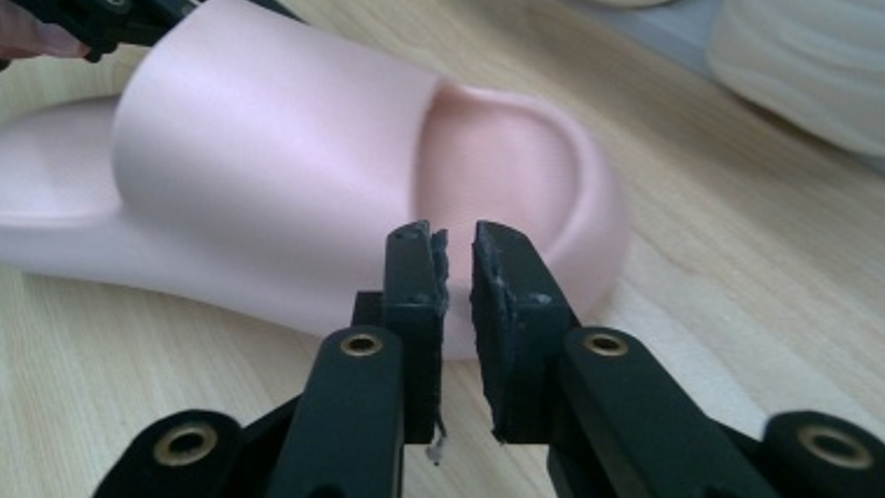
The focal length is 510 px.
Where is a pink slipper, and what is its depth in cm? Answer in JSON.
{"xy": [218, 188], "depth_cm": 14.9}
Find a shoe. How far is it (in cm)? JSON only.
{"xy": [806, 54], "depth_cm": 13.7}
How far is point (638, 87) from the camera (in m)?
0.203
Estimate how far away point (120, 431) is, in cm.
19.1
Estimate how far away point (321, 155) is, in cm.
14.5
